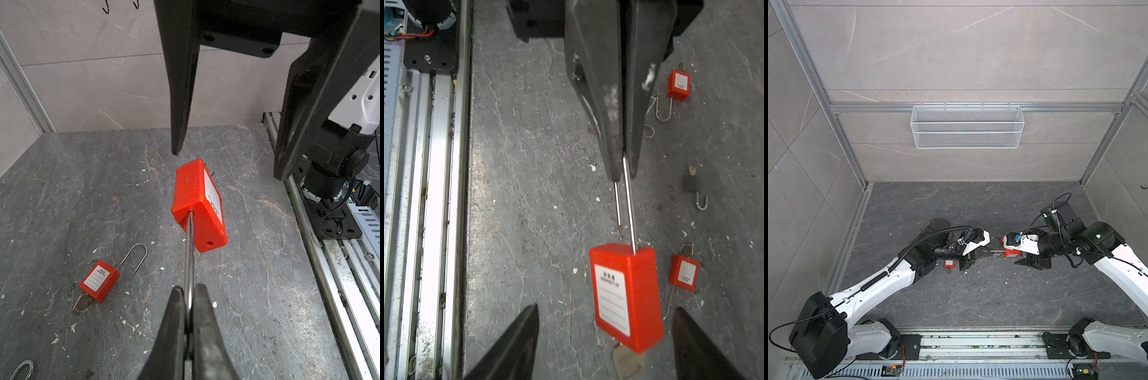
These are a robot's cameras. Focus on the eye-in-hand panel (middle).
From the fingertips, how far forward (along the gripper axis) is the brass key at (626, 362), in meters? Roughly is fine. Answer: 0.12 m.
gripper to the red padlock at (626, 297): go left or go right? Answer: The red padlock at (626, 297)? right.
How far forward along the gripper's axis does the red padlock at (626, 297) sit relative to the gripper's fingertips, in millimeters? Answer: About 13 mm, forward only.
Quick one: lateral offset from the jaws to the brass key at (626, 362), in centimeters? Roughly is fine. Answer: Maybe 3 cm to the right.
